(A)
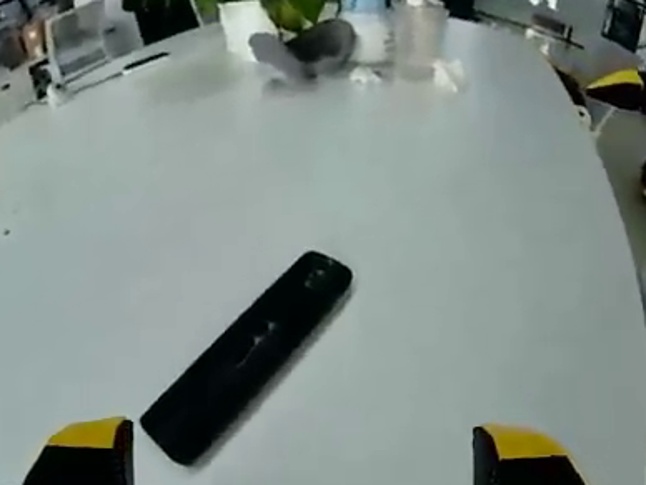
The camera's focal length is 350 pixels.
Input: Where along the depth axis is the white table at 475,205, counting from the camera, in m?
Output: 0.288
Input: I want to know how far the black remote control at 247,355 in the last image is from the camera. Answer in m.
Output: 0.181
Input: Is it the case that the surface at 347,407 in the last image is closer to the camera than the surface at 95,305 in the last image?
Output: Yep
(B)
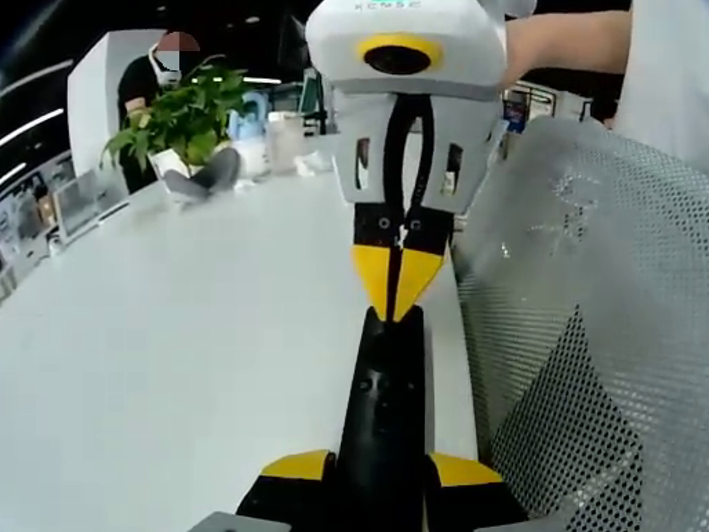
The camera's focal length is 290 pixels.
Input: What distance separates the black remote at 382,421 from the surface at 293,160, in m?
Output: 0.576
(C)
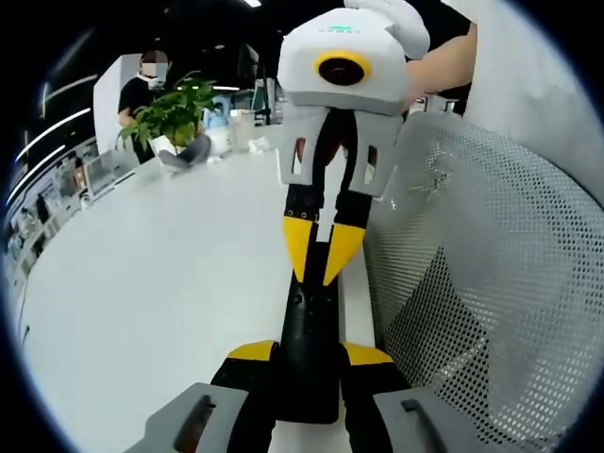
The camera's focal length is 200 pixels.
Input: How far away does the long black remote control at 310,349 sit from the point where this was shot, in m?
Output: 0.114
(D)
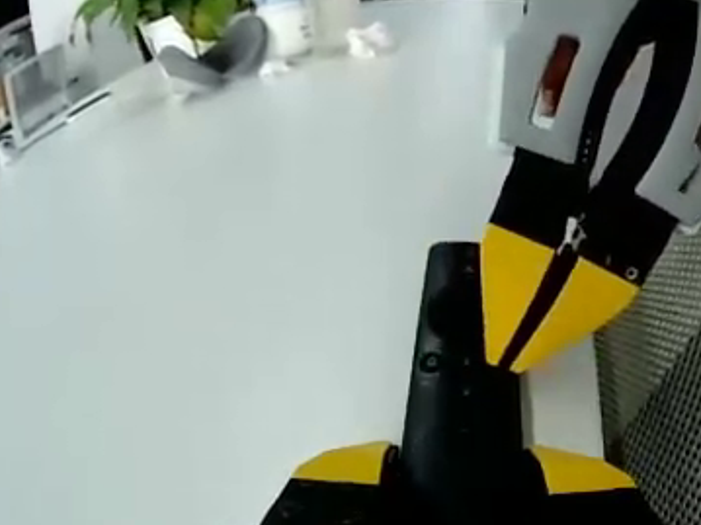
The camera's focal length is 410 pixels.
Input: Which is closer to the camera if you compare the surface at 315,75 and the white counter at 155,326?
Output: white counter at 155,326
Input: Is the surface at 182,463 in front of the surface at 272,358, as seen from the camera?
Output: Yep
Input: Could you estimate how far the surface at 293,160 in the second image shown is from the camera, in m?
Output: 0.591
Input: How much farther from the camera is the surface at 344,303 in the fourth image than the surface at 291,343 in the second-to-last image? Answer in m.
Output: 0.069
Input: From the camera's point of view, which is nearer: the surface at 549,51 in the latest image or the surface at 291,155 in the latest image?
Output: surface at 549,51 in the latest image
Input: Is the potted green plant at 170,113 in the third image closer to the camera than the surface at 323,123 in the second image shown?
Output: Yep
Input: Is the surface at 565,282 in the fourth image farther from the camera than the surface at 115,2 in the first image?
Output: Nope
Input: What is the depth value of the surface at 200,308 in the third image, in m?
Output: 0.147
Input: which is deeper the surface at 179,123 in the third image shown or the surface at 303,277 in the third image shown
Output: surface at 179,123 in the third image shown
